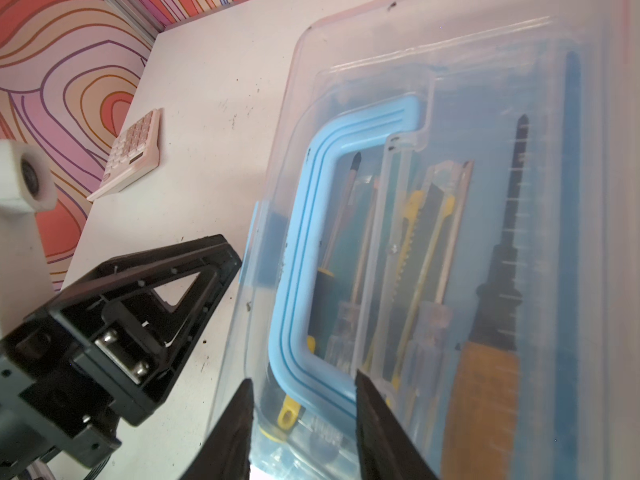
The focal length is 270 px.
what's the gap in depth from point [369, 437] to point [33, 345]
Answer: About 1.1 in further away.
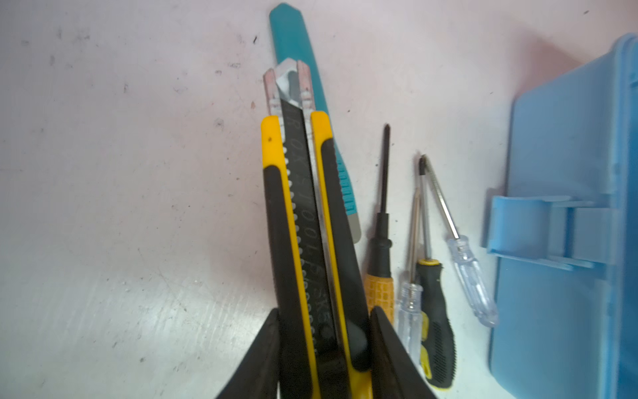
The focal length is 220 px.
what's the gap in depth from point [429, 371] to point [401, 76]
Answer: About 1.0 in further away.
